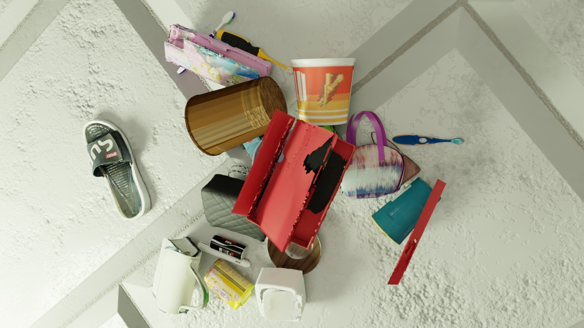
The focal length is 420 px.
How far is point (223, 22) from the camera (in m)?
0.911
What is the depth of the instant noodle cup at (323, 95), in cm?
81.2
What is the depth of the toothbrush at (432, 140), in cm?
81.2
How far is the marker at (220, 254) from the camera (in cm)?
95.8
